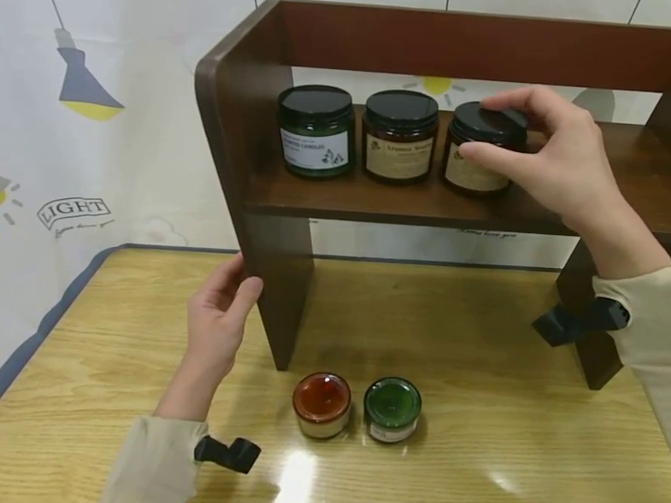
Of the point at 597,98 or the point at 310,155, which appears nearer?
the point at 310,155

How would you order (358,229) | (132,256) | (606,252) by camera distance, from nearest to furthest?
(606,252), (358,229), (132,256)

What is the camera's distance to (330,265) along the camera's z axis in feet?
2.175

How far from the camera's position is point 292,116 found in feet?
1.090

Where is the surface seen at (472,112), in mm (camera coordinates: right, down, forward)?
(106, -119, 321)

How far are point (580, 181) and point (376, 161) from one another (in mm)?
152

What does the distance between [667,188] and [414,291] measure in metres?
0.354

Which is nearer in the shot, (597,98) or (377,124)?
(377,124)

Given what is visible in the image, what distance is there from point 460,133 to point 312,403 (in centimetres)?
32.5

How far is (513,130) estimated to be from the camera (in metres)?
0.310

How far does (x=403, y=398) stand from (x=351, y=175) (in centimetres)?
25.8

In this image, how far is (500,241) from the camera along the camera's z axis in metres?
0.611

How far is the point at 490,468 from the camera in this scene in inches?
17.42

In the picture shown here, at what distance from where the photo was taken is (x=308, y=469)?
45.3cm

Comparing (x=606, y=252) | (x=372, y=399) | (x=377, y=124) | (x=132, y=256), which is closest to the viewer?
(x=606, y=252)

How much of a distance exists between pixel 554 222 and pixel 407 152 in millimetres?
128

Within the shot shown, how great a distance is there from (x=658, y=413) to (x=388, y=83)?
0.425 metres

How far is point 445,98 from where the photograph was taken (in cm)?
48.0

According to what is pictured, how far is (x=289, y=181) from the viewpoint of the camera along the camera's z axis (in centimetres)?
36.3

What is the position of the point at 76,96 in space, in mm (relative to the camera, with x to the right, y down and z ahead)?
(-287, -193, 523)

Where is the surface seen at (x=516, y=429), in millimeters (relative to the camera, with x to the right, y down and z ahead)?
(207, 227, 469)

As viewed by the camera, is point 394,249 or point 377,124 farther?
point 394,249

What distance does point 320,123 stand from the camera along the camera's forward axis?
0.337 m
